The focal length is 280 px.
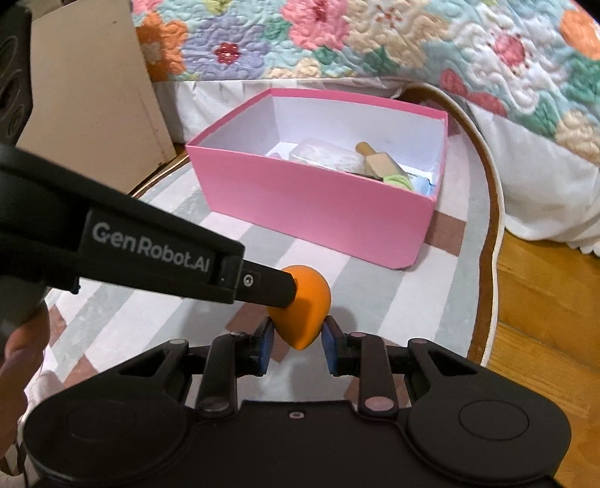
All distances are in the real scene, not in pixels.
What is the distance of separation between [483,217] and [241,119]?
1.197 feet

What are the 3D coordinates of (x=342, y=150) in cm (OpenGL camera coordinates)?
(6.3, 14.7, -35.3)

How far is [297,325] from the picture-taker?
5.00 inches

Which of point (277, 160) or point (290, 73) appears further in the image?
point (290, 73)

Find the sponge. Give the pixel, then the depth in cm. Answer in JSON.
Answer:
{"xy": [308, 300], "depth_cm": 12.8}

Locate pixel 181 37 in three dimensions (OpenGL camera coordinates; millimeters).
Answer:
(-207, 402, -352)

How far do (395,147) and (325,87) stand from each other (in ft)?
0.544

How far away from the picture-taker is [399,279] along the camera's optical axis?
0.930 feet

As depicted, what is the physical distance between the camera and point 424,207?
20.6 cm

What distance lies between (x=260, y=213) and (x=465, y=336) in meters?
0.266

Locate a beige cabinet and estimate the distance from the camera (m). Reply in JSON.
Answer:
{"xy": [90, 94], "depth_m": 0.286}

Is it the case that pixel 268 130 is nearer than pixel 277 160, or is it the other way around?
pixel 277 160

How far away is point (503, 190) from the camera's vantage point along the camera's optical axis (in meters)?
0.287

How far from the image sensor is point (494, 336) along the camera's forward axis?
23.1 centimetres

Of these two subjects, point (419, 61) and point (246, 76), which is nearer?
point (419, 61)

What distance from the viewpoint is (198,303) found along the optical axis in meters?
0.287

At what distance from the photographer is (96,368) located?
239mm

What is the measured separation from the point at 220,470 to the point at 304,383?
203mm

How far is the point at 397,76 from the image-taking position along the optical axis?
13.02 inches
